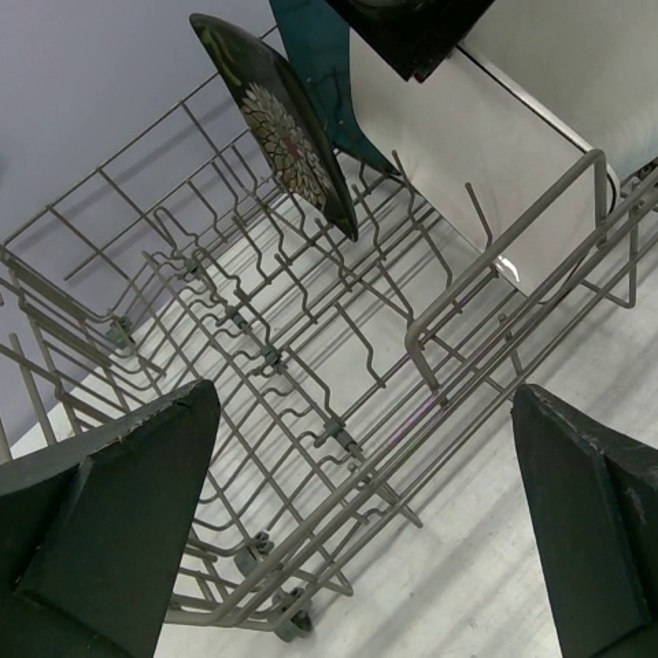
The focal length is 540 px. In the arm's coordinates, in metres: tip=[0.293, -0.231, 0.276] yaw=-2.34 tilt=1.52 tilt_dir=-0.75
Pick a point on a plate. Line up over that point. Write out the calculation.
Plate: pixel (265, 88)
Where the gripper would land: (512, 588)
Offset right in the picture: about -0.123 m
Offset up in the picture: about 0.351 m
Picture right, in the arm's axes = (cos(yaw), sin(yaw)) = (cos(-2.34), sin(-2.34)) = (-0.696, -0.718)
Picture up, in the arm's axes = (-sin(yaw), cos(yaw)) = (0.718, -0.696)
Move = offset right * picture right + offset up * picture up = -0.123 * (-0.696, -0.718) + 0.351 * (0.718, -0.696) = (0.338, -0.156) m
Goal = tip + move = (0.293, -0.231) + (0.338, -0.156) = (0.631, -0.387) m
Length of the move = sqrt(0.338^2 + (-0.156)^2) = 0.372 m
Lined up to begin with (within 0.02 m)? 0.372 >= 0.02, so no
